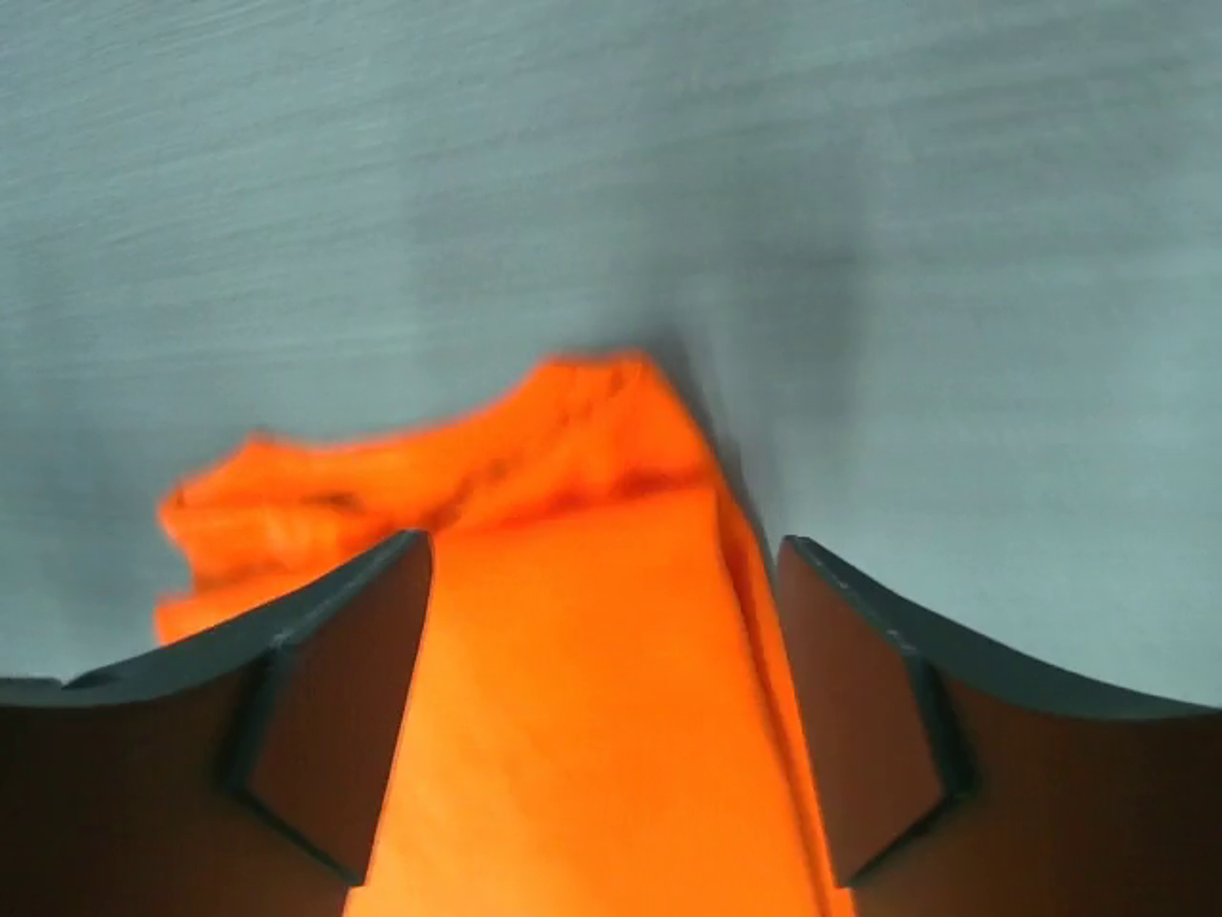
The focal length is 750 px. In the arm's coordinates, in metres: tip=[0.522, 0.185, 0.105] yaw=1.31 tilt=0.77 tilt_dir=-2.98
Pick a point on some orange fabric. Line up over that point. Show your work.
Orange fabric: at (600, 763)
Where the gripper would land: (693, 480)
Offset right in the picture ≈ -0.025 m
Offset up in the picture ≈ -0.091 m
Picture right, in the arm's axes = (cos(yaw), sin(yaw)) = (cos(1.31), sin(1.31)) = (0.258, 0.966)
Picture up, in the arm's axes = (-sin(yaw), cos(yaw)) = (-0.966, 0.258)
Move = offset right × picture right + offset up × picture up = -0.025 × (0.258, 0.966) + (-0.091) × (-0.966, 0.258) = (0.081, -0.048) m
Goal = tip + move = (0.522, 0.185) + (0.081, -0.048) = (0.603, 0.137) m
Distance to move = √(0.081² + (-0.048)²) = 0.094 m
Lined up to begin with (within 0.02 m)? 0.094 ≥ 0.02, so no
